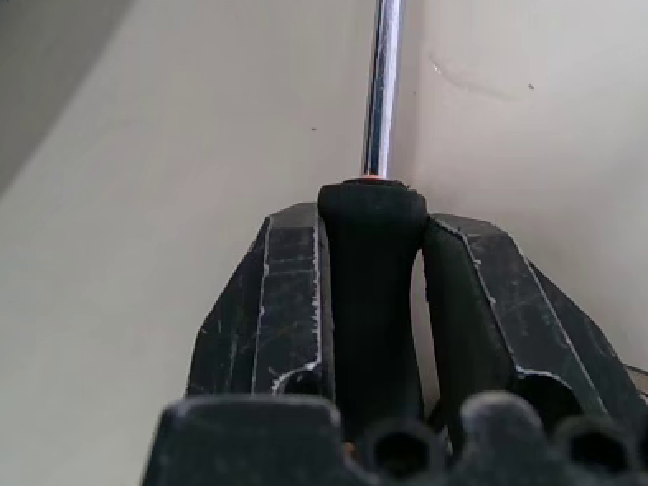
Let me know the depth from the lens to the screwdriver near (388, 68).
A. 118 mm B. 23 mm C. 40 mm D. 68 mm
A

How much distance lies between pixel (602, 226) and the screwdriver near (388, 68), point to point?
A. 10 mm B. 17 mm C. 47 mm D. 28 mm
C

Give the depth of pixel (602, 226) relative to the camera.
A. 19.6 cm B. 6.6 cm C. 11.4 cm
C

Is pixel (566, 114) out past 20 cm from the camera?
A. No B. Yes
A

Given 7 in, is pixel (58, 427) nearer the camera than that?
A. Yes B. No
A

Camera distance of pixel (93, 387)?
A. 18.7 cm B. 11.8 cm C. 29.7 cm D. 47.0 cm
B

